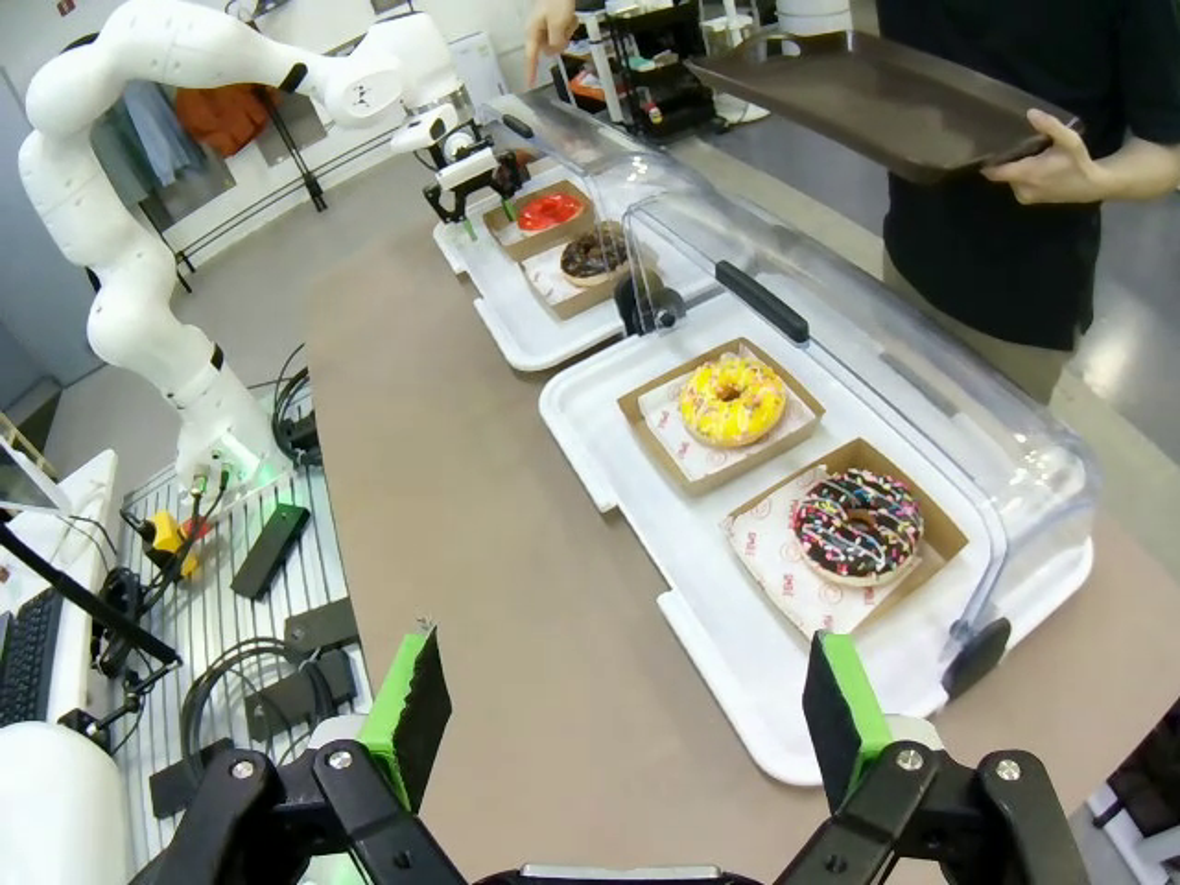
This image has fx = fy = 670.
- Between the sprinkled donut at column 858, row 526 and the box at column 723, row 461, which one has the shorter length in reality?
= sprinkled donut
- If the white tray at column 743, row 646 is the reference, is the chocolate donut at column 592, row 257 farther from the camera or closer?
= farther
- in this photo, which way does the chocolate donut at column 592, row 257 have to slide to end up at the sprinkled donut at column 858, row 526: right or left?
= right
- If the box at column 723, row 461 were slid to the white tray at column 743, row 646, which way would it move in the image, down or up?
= down
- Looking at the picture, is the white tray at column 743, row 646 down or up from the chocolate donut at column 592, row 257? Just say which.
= down
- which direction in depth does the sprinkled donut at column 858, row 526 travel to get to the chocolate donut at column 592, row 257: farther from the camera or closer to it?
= farther
